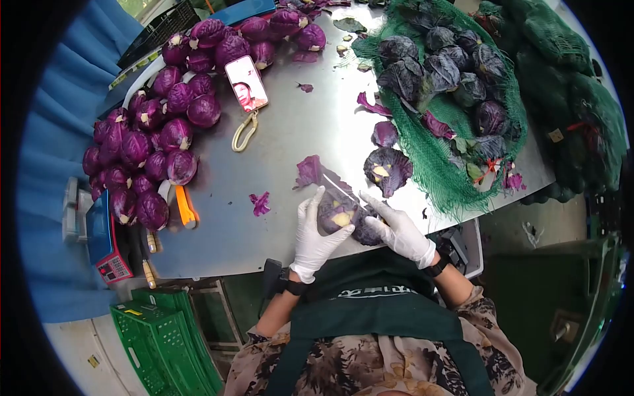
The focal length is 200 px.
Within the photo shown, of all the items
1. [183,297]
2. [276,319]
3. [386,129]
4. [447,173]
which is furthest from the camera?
[183,297]

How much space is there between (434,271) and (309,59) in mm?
634

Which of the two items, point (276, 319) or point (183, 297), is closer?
point (276, 319)

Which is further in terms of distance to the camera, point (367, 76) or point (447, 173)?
point (367, 76)

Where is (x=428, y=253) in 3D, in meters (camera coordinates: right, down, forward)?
(0.175, 0.093, 0.308)

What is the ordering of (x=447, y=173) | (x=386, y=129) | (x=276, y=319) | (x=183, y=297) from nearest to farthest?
(x=276, y=319), (x=447, y=173), (x=386, y=129), (x=183, y=297)

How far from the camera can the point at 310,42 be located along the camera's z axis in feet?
1.501

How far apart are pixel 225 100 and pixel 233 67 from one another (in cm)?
14.3

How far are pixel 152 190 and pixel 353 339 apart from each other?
56.9cm

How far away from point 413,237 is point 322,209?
6.51 inches

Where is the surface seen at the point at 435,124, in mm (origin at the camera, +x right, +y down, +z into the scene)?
(286, -198, 453)

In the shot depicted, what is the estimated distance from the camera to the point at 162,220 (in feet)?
1.289

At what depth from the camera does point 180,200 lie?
1.435ft

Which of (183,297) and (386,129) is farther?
(183,297)

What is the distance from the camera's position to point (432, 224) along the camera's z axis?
0.430 meters

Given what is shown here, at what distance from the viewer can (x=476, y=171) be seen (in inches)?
16.70

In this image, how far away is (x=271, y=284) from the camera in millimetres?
320

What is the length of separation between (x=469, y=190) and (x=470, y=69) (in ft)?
1.267

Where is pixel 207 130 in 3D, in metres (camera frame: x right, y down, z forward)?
(-0.344, -0.199, 0.489)

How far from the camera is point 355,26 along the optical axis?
51.6 cm

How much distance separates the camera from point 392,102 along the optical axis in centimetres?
44.2

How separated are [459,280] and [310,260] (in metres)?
0.280

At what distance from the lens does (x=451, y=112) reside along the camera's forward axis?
45.2 cm
